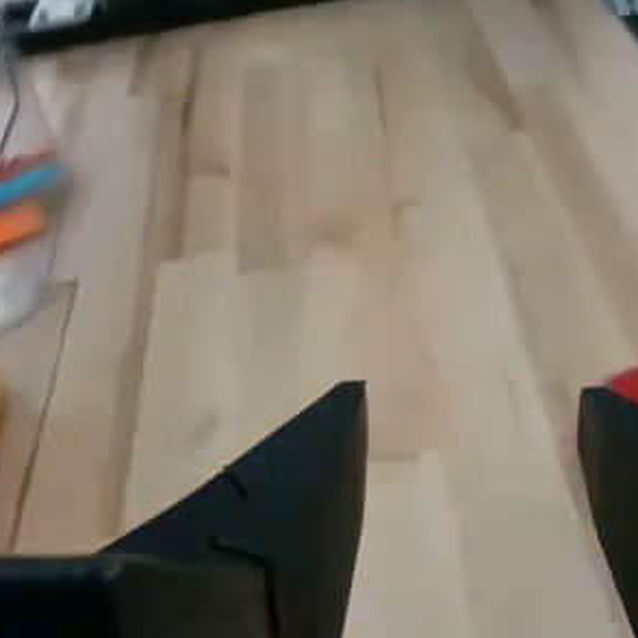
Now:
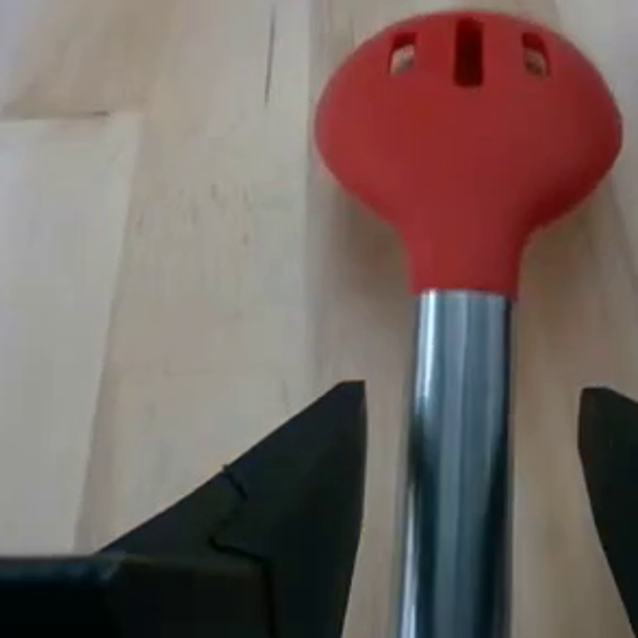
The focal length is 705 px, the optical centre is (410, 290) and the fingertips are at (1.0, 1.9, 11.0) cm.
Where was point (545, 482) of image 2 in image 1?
out of view
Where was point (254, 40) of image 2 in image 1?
[497, 390]
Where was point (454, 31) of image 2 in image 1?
out of view
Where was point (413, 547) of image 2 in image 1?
out of view
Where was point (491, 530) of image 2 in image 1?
out of view
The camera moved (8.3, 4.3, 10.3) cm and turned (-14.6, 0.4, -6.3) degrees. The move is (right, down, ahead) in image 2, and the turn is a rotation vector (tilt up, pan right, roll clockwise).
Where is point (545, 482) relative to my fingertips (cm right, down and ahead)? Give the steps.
Same point in image 1: out of view, so can't triangulate
Depth by eye ≈ 15.1 cm
Right of the camera = (x − centre x) × depth / focal length = (545 − 410) × 15.1 / 705 = 2.9 cm
Down from the camera = (y − centre y) × depth / focal length = (482 − 290) × 15.1 / 705 = 4.1 cm
Offset = (right, down, depth) − fingertips = (2.9, 4.1, 15.1) − (1.0, 1.9, 11.0) = (1.9, 2.2, 4.1) cm
Between the fingers? no
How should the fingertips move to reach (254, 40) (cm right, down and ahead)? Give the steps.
Same point in image 1: (497, 390)
Lens distortion: small
Without the rotation = (497, 390) rotated by (14.6, -0.4, 6.3) degrees = (490, 218)
Disparity in x = 490 − 254 = 236 px
Pixels from centre = 490 − 410 = 80 px
Depth = (focal length × move right − pixels from centre × move ahead) / disparity = (705 × 8.3 − 80 × 10.3) / 236 = (5851.5 − 824) / 236 = 5027.5 / 236 = 21.3 cm
Right of the camera = (x − centre x) × depth / focal length = (254 − 410) × 21.3 / 705 = -4.7 cm
Down from the camera = (y − centre y) × depth / focal length = (40 − 290) × 21.3 / 705 = -7.6 cm
Offset = (right, down, depth) − fingertips = (-4.7, -7.6, 21.3) − (1.0, 1.9, 11.0) = (-5.7, -9.5, 10.3) cm
Between the fingers? no
